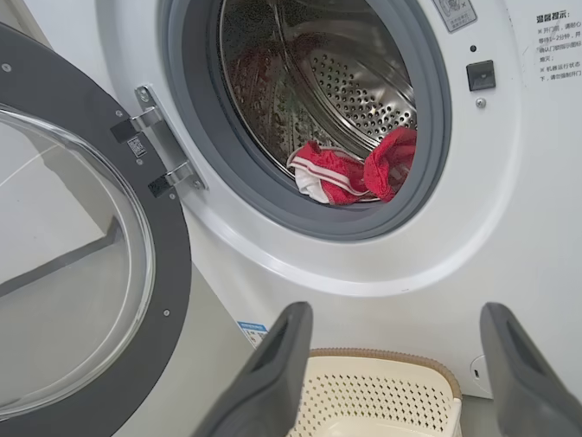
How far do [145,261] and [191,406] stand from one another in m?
0.390

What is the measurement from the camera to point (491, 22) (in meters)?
0.293

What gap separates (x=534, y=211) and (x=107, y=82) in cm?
48.1

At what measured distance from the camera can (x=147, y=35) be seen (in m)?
0.487

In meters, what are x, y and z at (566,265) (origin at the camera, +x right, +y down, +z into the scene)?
(0.250, 0.042, 0.343)

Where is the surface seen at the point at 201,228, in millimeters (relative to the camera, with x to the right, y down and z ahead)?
(-118, 15, 621)

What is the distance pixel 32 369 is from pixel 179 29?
1.183 ft

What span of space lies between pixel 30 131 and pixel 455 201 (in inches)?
15.99

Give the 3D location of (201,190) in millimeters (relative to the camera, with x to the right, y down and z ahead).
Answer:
(-112, -35, 596)

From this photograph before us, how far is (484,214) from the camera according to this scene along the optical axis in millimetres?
382

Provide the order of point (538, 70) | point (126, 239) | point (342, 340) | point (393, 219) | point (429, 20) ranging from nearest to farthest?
point (538, 70)
point (429, 20)
point (393, 219)
point (126, 239)
point (342, 340)

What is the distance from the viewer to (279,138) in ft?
2.117

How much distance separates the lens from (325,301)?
572 millimetres

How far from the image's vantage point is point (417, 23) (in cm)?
32.3

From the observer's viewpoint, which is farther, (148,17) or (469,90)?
(148,17)

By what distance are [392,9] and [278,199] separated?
0.934 ft

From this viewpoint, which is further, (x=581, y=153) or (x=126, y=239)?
(x=126, y=239)

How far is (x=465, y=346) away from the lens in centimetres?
48.0

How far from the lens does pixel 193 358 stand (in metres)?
0.909

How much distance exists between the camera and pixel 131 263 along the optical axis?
0.516 meters

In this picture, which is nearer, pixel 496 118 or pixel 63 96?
pixel 496 118

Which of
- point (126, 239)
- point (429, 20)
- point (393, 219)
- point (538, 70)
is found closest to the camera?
point (538, 70)

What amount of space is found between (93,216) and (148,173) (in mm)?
75
